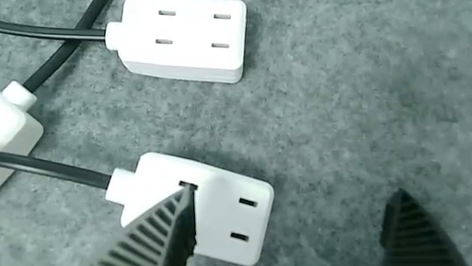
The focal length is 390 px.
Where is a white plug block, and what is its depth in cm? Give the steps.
Pixel: (172, 37)
Edges: (106, 32), (245, 42)
Size in pixels = sqrt((245 - 106)**2 + (42 - 32)**2) = 139 px
Actual size ~ 5.6 cm
Depth = focal length * actual size / size in pixels = 390 * 5.6 / 139 = 15.7 cm
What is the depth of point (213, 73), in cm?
15.8
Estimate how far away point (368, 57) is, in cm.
17.1
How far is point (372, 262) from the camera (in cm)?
15.2
